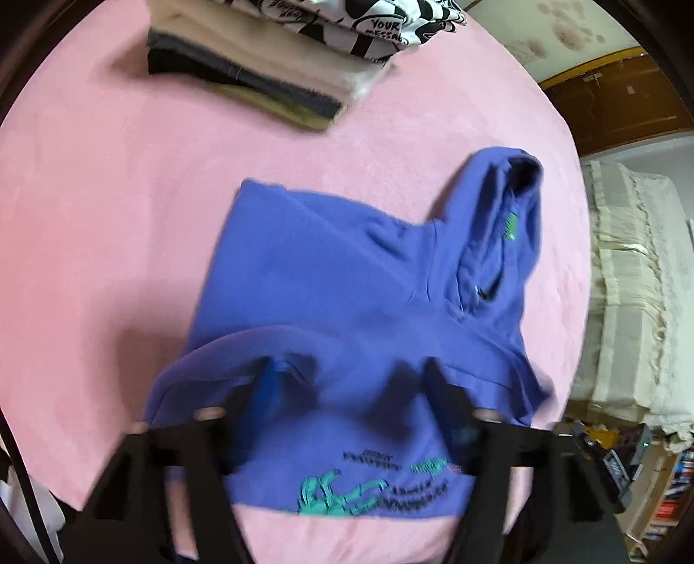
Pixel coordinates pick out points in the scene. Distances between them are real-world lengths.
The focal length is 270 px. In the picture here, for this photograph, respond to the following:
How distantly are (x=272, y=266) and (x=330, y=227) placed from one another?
6.1 cm

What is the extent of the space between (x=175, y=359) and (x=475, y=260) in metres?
0.330

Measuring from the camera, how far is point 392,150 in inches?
11.99

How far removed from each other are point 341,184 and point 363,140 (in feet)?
0.251

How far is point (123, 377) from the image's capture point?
0.557 feet

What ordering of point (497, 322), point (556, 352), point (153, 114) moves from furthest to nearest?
point (556, 352), point (497, 322), point (153, 114)

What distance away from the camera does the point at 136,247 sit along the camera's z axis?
182 mm

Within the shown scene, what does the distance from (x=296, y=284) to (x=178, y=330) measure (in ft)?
0.369

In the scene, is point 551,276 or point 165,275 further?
point 551,276

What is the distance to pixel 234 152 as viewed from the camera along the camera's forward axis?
0.224 m

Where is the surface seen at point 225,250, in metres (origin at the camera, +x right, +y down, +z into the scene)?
(-0.101, -0.037, 0.206)

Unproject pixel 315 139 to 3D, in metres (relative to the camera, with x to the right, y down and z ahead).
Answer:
(-0.033, -0.171, 0.260)

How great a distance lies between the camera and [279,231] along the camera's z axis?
0.215 m

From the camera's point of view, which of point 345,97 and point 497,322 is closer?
point 345,97

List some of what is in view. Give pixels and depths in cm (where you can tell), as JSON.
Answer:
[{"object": "pink bed", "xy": [109, 217]}, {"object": "purple hoodie", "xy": [348, 304], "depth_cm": 23.6}]

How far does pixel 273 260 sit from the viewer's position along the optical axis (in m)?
0.211

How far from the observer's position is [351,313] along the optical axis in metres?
0.237

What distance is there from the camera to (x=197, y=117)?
206 millimetres
